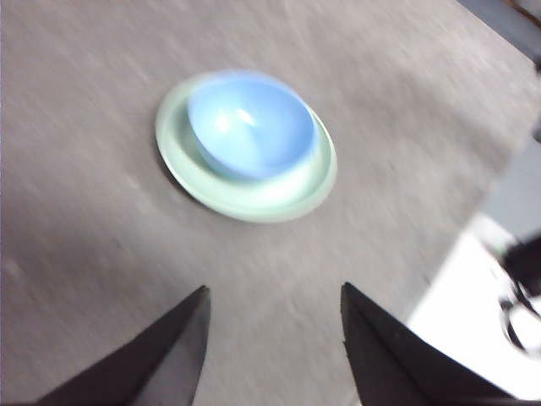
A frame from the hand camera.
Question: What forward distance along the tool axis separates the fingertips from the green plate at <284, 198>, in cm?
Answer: approximately 29.7 cm

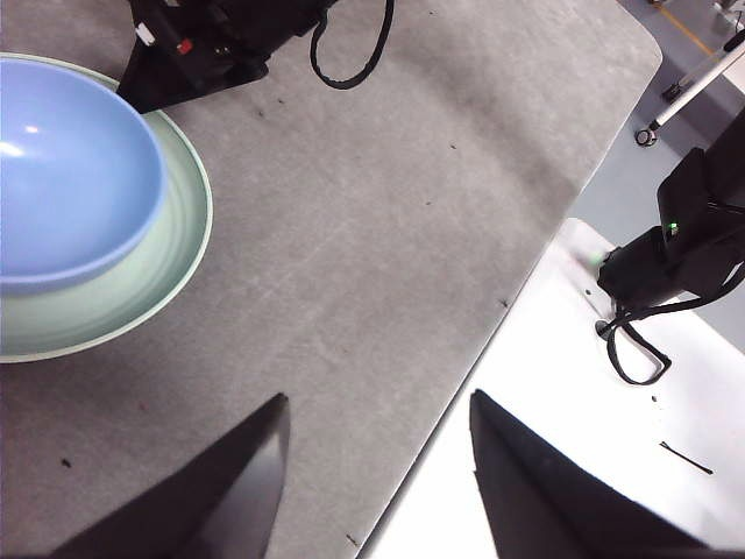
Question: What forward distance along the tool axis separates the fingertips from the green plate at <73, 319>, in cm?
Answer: approximately 15.5 cm

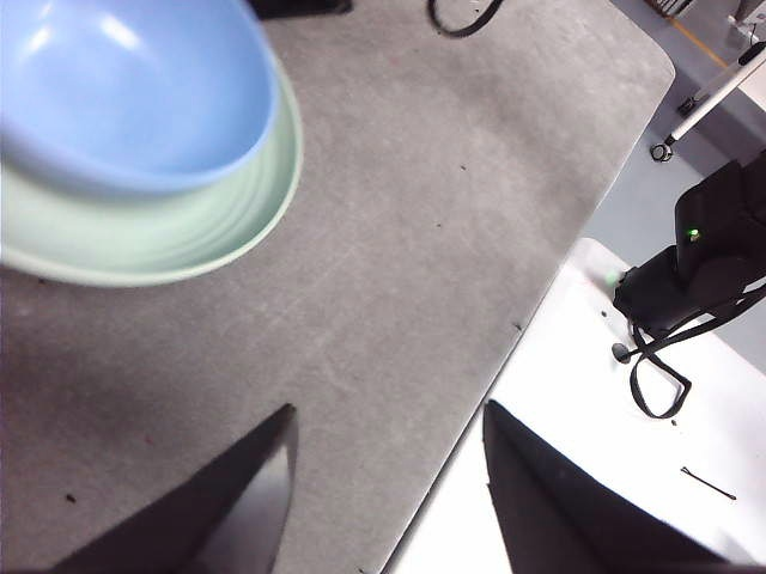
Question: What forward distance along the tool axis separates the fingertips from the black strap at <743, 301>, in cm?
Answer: approximately 26.6 cm

